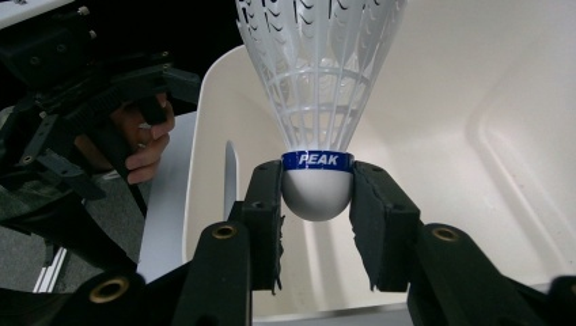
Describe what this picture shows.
A dark gripper holds a white shuttlecock over a cream-coloured plastic bin, with a hand and more dark mechanical parts visible on the left.
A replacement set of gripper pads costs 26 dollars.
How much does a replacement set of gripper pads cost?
26 dollars
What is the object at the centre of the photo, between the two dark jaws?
It is a white shuttlecock with a blue band.
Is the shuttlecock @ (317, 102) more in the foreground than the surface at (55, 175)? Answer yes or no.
Yes
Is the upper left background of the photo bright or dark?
Mostly dark
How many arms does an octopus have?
Eight arms
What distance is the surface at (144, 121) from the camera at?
The surface at (144, 121) has a depth from the camera of 26.7 cm.
